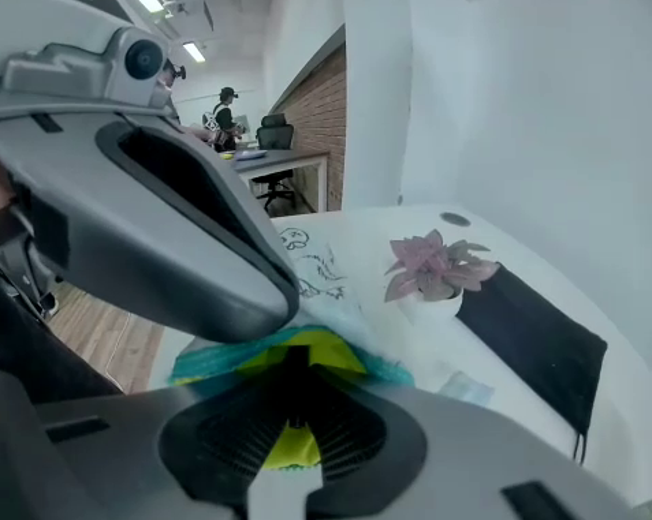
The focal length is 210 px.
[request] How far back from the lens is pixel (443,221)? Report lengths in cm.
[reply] 40.1 centimeters
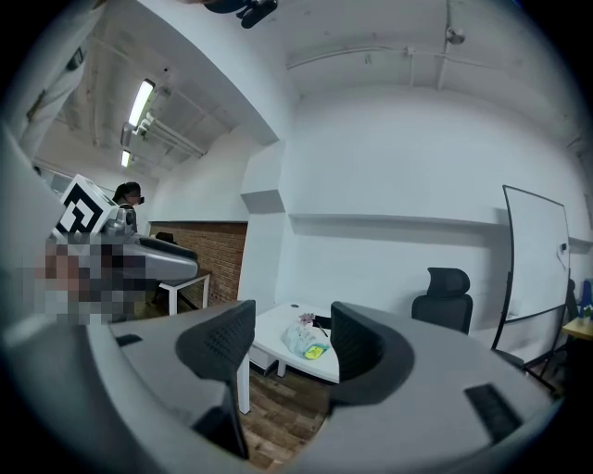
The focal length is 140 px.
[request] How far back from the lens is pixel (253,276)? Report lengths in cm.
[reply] 114.5 centimeters
